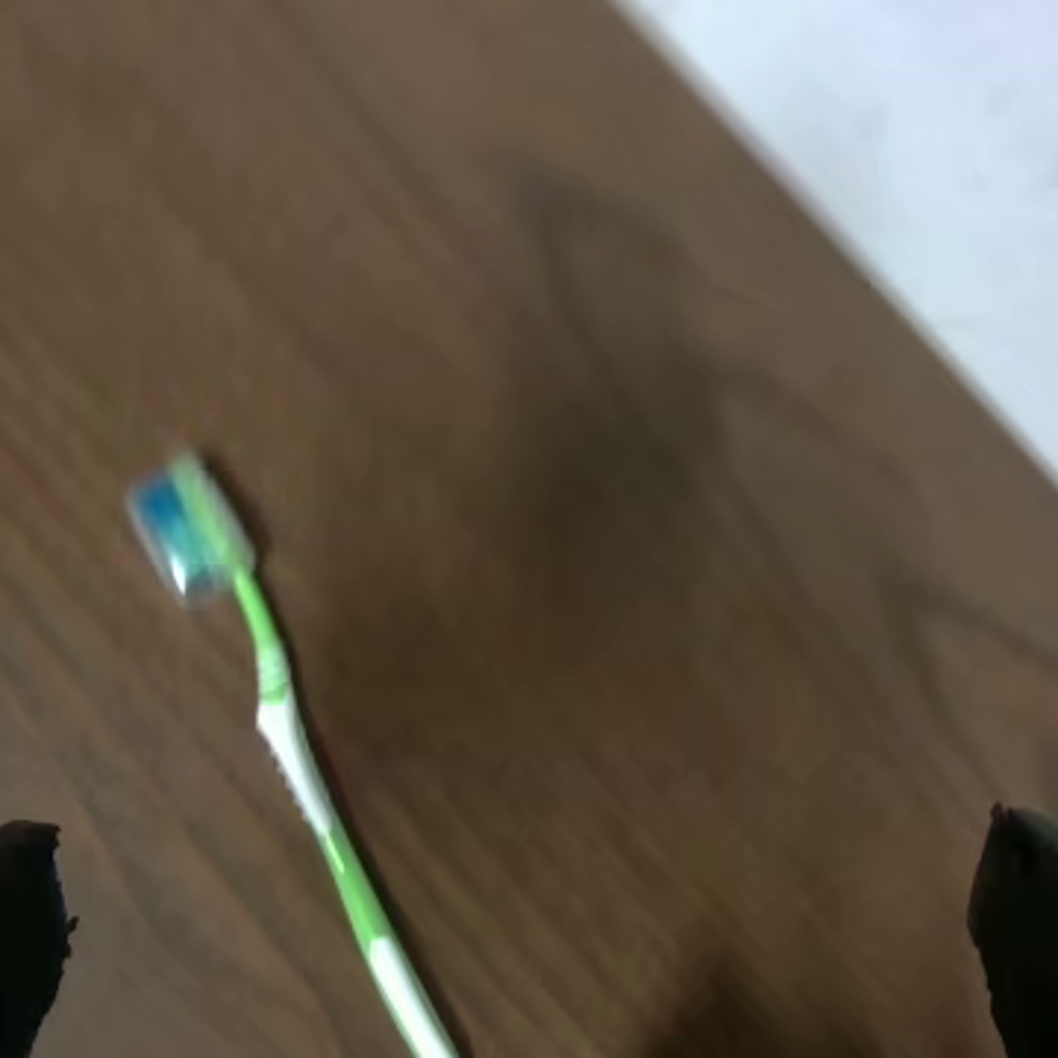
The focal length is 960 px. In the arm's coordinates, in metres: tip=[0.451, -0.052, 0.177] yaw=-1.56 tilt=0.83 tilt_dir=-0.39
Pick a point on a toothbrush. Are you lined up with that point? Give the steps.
Toothbrush: pixel (195, 542)
Spot straight below the gripper: (228, 835)
Offset right in the image ≈ -0.017 m
Offset up in the image ≈ 0.076 m
Image right, in the arm's axes = (cos(yaw), sin(yaw)) = (cos(-1.56), sin(-1.56)) = (0.011, -1.000)
Image up, in the arm's axes = (-sin(yaw), cos(yaw)) = (1.000, 0.011)
Move = offset right × image right + offset up × image up = -0.017 × (0.011, -1.000) + 0.076 × (1.000, 0.011) = (0.076, 0.018) m
Goal = tip + move = (0.451, -0.052) + (0.076, 0.018) = (0.527, -0.034) m
Distance to move = √(0.076² + 0.018²) = 0.078 m
Lined up (within 0.02 m)? 0.078 ≥ 0.02, so no
